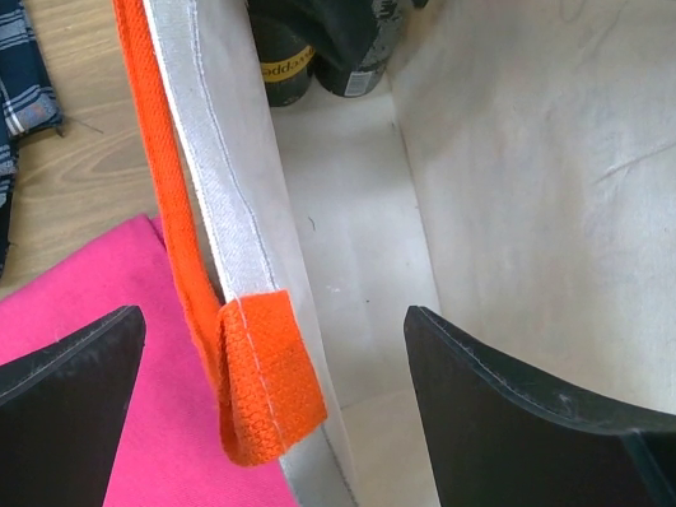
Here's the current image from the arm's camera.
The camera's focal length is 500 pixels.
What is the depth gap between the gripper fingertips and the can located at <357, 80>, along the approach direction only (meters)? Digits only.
0.254
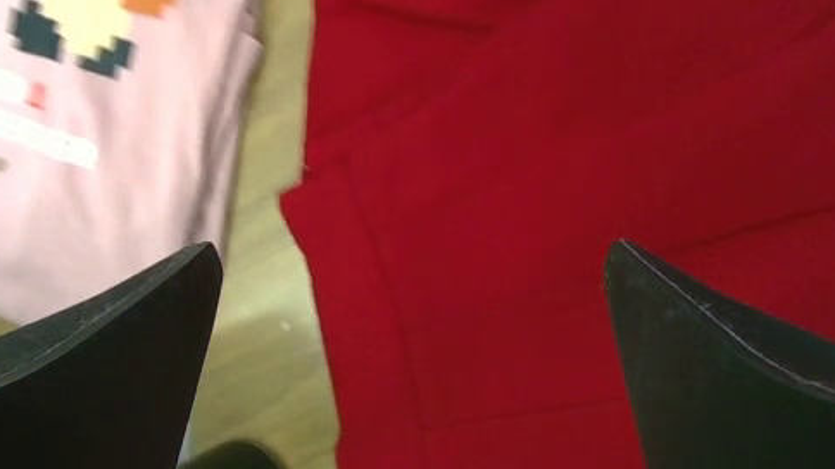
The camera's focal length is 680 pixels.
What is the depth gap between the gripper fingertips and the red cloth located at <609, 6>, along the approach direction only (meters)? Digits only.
0.113
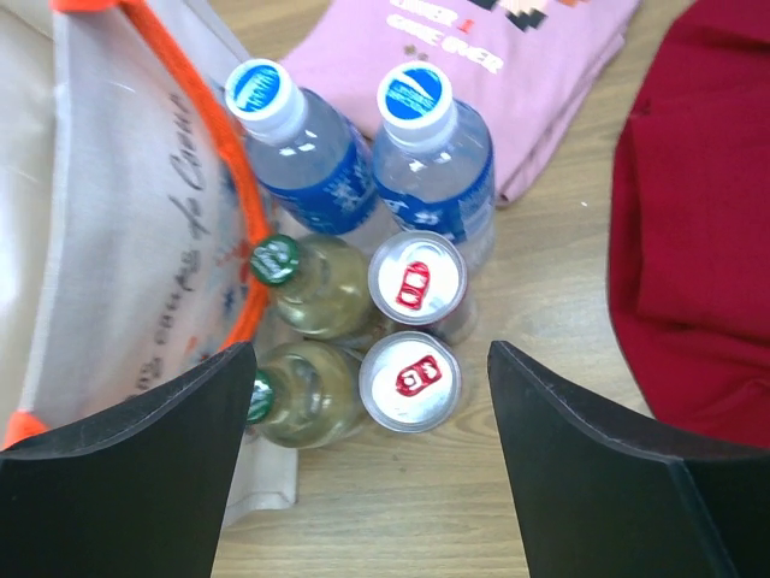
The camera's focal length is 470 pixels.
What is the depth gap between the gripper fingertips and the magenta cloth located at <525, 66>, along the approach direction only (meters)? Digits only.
0.304
